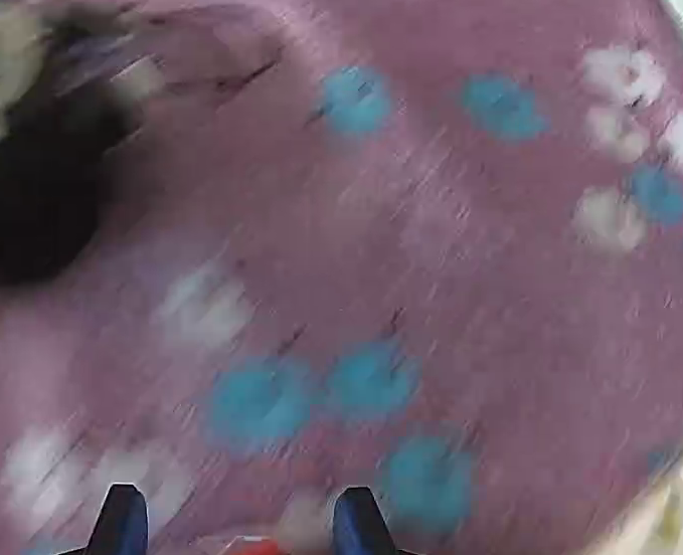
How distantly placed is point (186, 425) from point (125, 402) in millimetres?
15

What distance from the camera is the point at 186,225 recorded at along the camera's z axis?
0.15 m

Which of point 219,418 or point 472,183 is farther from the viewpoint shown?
point 472,183

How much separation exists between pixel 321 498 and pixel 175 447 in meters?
0.03

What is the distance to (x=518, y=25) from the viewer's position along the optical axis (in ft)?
0.62

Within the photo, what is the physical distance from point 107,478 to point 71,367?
1.11 inches

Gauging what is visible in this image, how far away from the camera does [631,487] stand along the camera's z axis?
0.13 metres

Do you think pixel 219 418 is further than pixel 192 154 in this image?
No

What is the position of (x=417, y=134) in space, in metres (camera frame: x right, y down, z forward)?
(0.022, -0.039, 0.165)

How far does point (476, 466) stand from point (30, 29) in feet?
0.44

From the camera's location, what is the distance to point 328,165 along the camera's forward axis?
0.16 m

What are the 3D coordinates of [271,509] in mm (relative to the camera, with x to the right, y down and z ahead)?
(-14, 48, 122)

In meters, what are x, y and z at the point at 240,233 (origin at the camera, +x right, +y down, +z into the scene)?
(-0.024, -0.011, 0.150)

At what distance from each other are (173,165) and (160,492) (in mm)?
85

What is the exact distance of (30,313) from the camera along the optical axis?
13.8cm

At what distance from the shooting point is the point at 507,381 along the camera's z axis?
0.447ft

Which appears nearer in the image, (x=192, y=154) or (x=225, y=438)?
(x=225, y=438)

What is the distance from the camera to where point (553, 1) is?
19.6 cm

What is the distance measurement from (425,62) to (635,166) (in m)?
0.07

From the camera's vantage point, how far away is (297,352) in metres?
0.14

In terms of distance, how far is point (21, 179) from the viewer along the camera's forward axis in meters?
0.12
